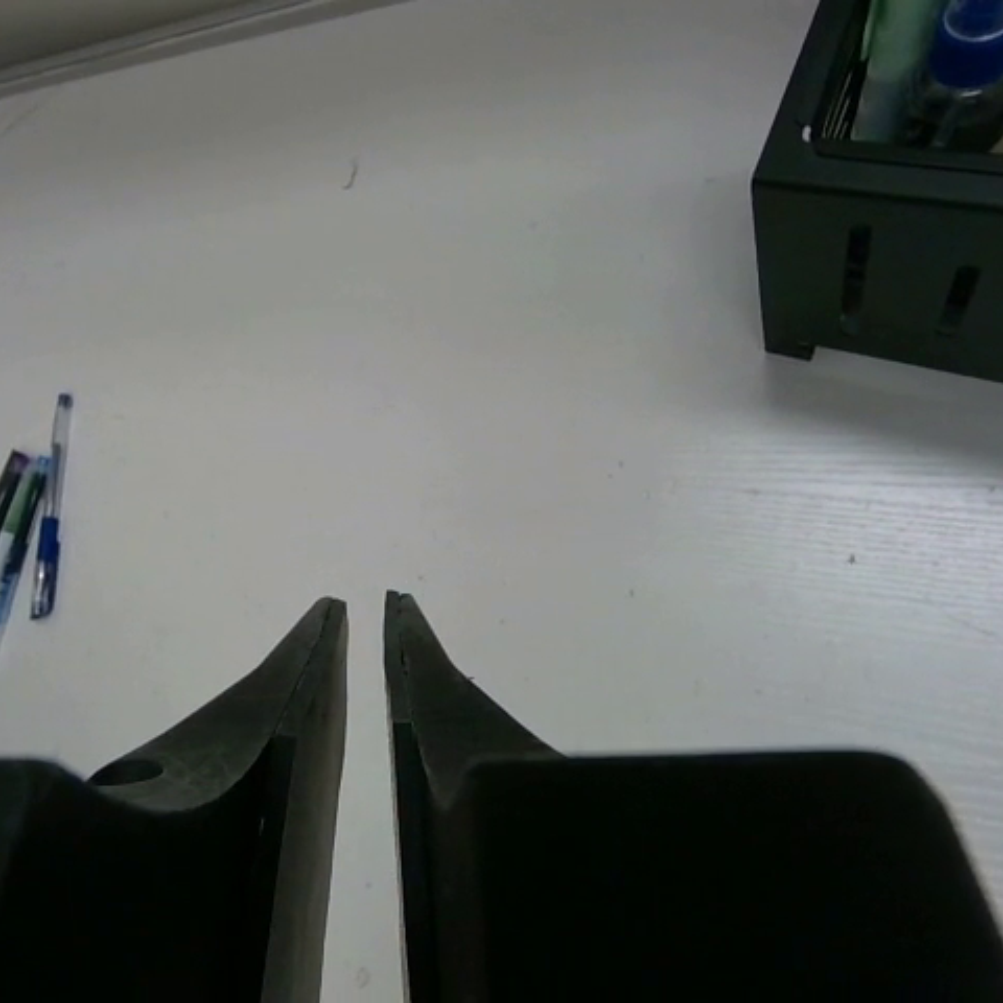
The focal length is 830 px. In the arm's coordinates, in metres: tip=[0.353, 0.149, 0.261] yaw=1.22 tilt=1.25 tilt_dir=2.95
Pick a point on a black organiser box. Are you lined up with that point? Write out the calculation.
Black organiser box: pixel (903, 255)
Going straight down, the gripper lands at: (626, 715)
Error right in the image ≈ 0.118 m
Error up in the image ≈ 0.123 m
Image right, in the arm's axes = (cos(yaw), sin(yaw)) = (cos(1.22), sin(1.22)) = (0.344, 0.939)
Image up, in the arm's axes = (-sin(yaw), cos(yaw)) = (-0.939, 0.344)
Move = error right × image right + error up × image up = 0.118 × (0.344, 0.939) + 0.123 × (-0.939, 0.344) = (-0.075, 0.153) m
Goal = tip + move = (0.353, 0.149) + (-0.075, 0.153) = (0.278, 0.302) m
Length of the move = √((-0.075)² + 0.153²) = 0.170 m
Lined up (within 0.02 m)? 0.170 ≥ 0.02, so no
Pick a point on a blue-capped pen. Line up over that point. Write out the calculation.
Blue-capped pen: pixel (49, 533)
Going straight down, the gripper lands at: (626, 715)
Error right in the image ≈ -0.342 m
Error up in the image ≈ 0.126 m
Image right, in the arm's axes = (cos(yaw), sin(yaw)) = (cos(1.22), sin(1.22)) = (0.344, 0.939)
Image up, in the arm's axes = (-sin(yaw), cos(yaw)) = (-0.939, 0.344)
Move = error right × image right + error up × image up = -0.342 × (0.344, 0.939) + 0.126 × (-0.939, 0.344) = (-0.236, -0.278) m
Goal = tip + move = (0.353, 0.149) + (-0.236, -0.278) = (0.117, -0.129) m
Length of the move = √((-0.236)² + (-0.278)²) = 0.365 m
Already lined up (within 0.02 m)? 0.365 ≥ 0.02, so no
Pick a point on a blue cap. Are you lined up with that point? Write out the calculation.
Blue cap: pixel (978, 51)
Going straight down, the gripper lands at: (626, 715)
Error right in the image ≈ 0.140 m
Error up in the image ≈ 0.163 m
Image right, in the arm's axes = (cos(yaw), sin(yaw)) = (cos(1.22), sin(1.22)) = (0.344, 0.939)
Image up, in the arm's axes = (-sin(yaw), cos(yaw)) = (-0.939, 0.344)
Move = error right × image right + error up × image up = 0.140 × (0.344, 0.939) + 0.163 × (-0.939, 0.344) = (-0.105, 0.188) m
Goal = tip + move = (0.353, 0.149) + (-0.105, 0.188) = (0.248, 0.337) m
Length of the move = √((-0.105)² + 0.188²) = 0.215 m
Lined up (within 0.02 m)? 0.215 ≥ 0.02, so no
